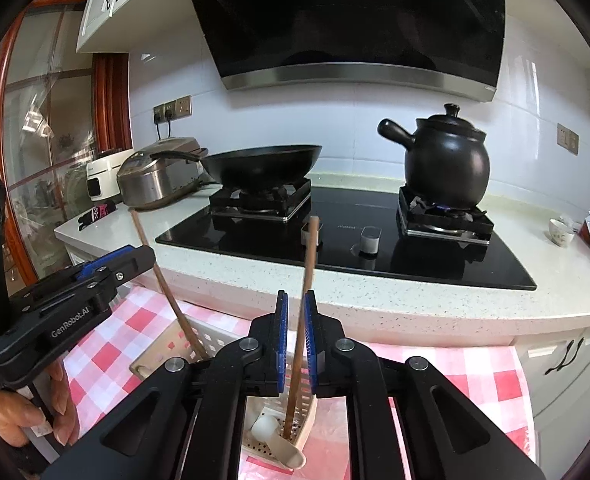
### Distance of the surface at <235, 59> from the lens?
It's roughly 57.7 cm from the lens.

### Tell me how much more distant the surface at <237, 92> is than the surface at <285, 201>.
Approximately 25.1 cm.

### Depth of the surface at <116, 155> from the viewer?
76.8 cm from the camera.

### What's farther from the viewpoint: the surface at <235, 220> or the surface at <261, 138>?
It's the surface at <261, 138>.

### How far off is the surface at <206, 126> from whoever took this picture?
Roughly 86.4 cm.

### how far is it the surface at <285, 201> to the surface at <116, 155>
84.6 cm or so.

